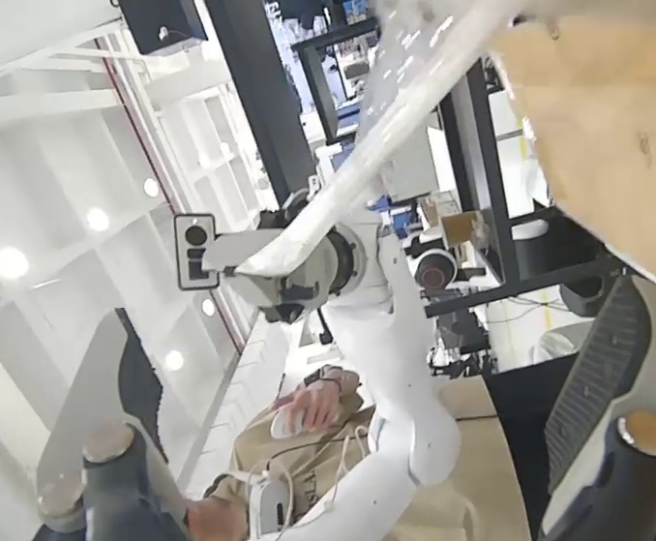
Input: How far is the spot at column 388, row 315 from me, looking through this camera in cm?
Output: Around 47.7 centimeters
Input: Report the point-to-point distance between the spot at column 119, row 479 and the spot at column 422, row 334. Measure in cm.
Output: Around 45.4 centimeters
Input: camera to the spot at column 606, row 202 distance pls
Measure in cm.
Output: Around 22.1 centimeters
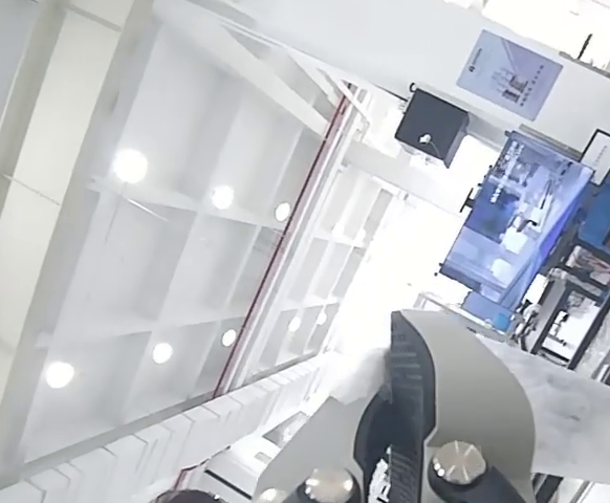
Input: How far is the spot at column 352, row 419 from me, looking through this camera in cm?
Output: Around 9.5 centimeters
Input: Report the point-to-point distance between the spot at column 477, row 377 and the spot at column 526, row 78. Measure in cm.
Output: Around 369.7 centimeters
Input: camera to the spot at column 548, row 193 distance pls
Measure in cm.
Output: Around 357.3 centimeters
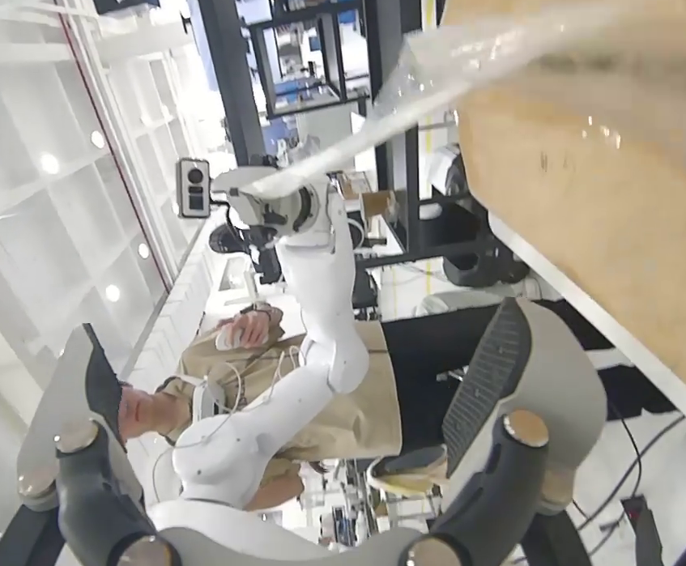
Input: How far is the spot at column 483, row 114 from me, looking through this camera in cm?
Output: Around 30.7 centimeters
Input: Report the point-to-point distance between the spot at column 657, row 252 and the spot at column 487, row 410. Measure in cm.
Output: Around 14.0 centimeters
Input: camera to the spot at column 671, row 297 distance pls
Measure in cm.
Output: Around 17.3 centimeters
